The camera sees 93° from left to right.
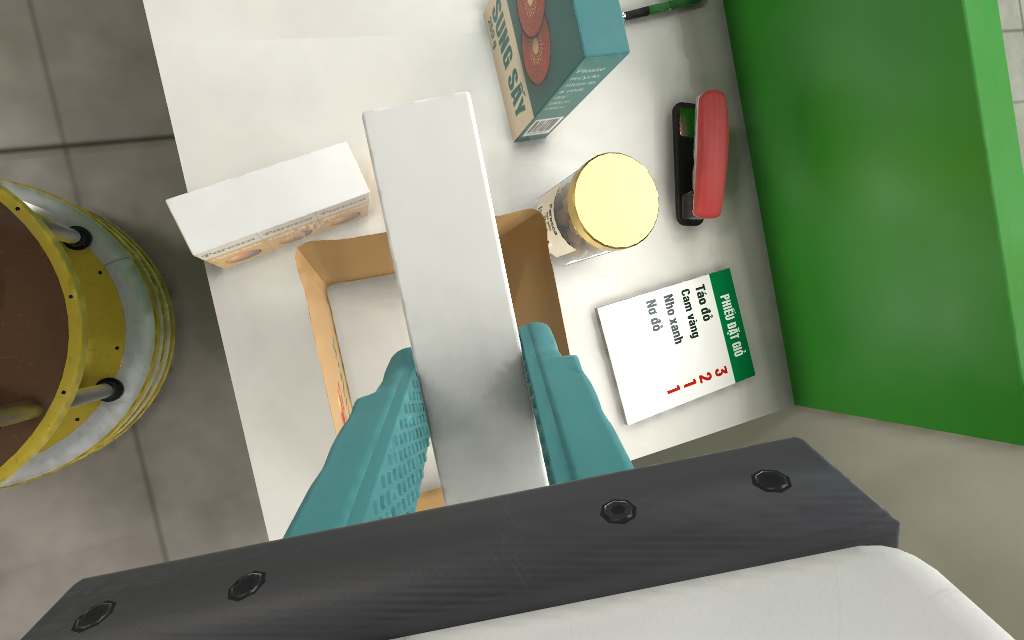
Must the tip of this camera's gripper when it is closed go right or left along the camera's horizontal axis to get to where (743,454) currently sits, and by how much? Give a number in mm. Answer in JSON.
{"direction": "right", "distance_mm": 47}

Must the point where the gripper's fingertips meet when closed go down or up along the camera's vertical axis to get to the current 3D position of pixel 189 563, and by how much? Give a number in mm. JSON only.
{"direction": "down", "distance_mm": 19}

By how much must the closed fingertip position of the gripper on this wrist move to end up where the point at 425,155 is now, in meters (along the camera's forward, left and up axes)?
(-0.029, 0.014, 0.069)

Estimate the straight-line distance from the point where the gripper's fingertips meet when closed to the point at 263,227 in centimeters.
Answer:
28.0

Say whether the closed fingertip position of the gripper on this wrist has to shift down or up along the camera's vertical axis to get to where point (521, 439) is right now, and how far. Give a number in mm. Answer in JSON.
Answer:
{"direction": "down", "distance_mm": 22}

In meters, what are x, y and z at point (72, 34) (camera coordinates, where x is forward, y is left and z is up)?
(1.122, 1.002, 0.651)

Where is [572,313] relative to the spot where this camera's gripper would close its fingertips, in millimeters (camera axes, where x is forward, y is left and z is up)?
(371, -82, 24)

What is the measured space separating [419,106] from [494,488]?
0.125 metres

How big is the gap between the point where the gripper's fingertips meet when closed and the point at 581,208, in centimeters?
27.3

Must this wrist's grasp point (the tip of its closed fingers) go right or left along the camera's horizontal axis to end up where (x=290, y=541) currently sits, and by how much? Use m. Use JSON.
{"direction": "left", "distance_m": 0.019}

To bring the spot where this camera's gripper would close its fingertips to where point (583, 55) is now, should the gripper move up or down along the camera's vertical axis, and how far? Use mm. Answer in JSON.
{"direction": "up", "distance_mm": 214}

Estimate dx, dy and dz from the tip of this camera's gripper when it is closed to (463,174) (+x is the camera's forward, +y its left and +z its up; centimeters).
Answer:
(-2.9, 0.2, 6.3)

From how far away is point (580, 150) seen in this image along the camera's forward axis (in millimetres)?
562

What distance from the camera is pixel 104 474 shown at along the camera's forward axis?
3.702ft

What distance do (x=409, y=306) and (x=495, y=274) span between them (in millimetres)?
29

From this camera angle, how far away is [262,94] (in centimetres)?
46.4

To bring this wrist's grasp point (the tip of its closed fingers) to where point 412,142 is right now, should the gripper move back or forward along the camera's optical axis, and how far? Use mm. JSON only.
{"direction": "back", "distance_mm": 29}

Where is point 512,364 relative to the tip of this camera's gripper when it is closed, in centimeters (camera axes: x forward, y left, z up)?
(-2.5, -1.3, 0.2)

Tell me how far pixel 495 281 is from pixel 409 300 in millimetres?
28

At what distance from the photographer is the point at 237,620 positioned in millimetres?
60
